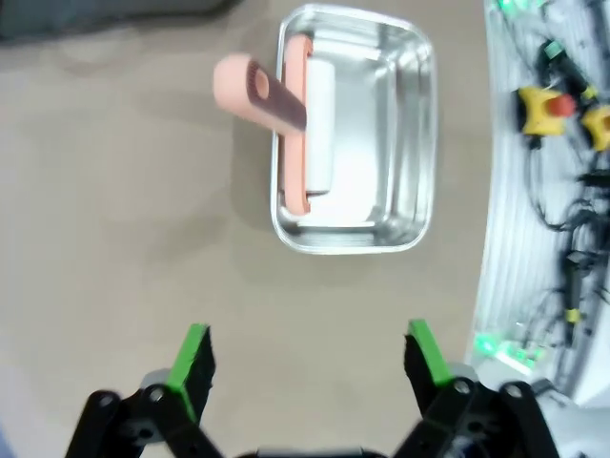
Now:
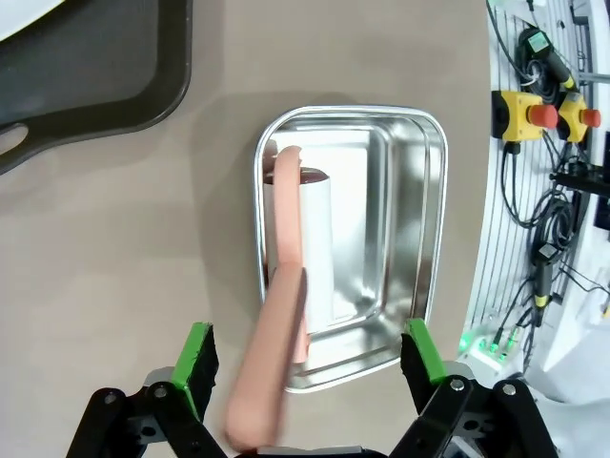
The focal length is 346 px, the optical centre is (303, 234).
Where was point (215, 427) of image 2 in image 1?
[215, 324]
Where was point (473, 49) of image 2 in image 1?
[470, 20]
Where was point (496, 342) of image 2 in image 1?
[523, 347]
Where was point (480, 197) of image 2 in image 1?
[487, 144]
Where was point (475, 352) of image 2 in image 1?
[501, 356]
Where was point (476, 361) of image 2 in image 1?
[501, 364]
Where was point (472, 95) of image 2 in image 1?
[471, 55]
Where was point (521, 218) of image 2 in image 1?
[548, 221]
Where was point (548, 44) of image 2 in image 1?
[561, 51]
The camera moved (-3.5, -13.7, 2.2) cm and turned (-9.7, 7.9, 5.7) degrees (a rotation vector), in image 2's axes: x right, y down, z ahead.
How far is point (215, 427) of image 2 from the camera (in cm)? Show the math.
Same point in image 1: (215, 324)
Lens distortion: too large to triangulate
Estimated depth ≈ 27.7 cm
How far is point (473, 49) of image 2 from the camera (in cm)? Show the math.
Same point in image 1: (470, 20)
Lens distortion: too large to triangulate
Estimated depth ≈ 26.0 cm
